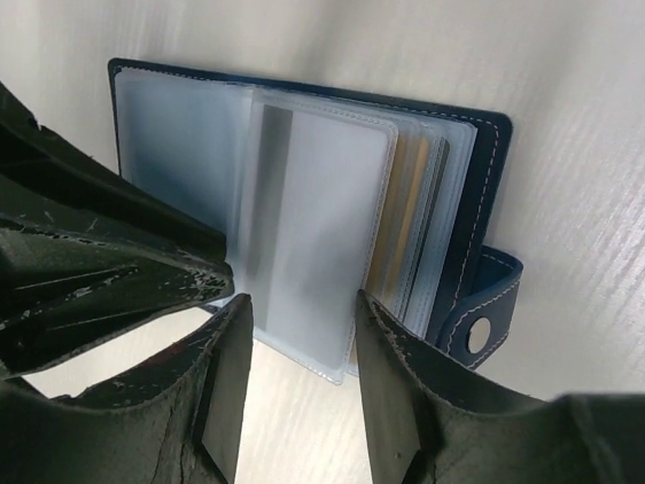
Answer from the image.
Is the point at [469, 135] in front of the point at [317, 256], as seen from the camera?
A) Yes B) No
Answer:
A
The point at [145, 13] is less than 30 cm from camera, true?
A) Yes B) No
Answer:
A
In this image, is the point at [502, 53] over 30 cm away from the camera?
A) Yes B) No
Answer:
B
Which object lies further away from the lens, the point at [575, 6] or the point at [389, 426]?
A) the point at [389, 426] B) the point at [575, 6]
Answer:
B
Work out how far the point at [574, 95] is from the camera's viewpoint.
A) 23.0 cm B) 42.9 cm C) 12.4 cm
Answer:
C
